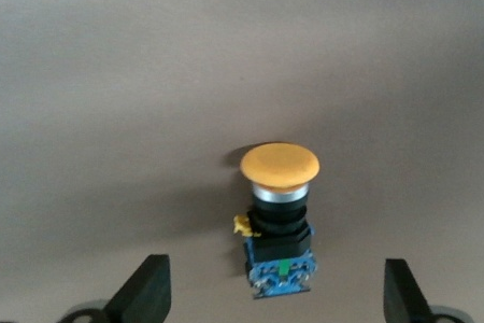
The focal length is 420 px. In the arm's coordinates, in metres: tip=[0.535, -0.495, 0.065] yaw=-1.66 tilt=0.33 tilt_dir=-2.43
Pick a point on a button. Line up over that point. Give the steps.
Button: pixel (280, 210)
Where the gripper would land: (257, 217)
Offset right in the picture ≈ 0.011 m
Offset up in the picture ≈ 0.007 m
Picture right, in the arm's axes = (cos(yaw), sin(yaw)) = (cos(-1.66), sin(-1.66)) = (-0.089, -0.996)
Picture up, in the arm's axes = (-sin(yaw), cos(yaw)) = (0.996, -0.089)
Move = offset right × picture right + offset up × picture up = 0.011 × (-0.089, -0.996) + 0.007 × (0.996, -0.089) = (0.006, -0.012) m
New position = tip + move = (0.535, -0.495) + (0.006, -0.012) = (0.541, -0.507) m
Length of the move = √(0.006² + (-0.012)²) = 0.013 m
Already lined up (within 0.02 m)? 0.013 < 0.02, so yes
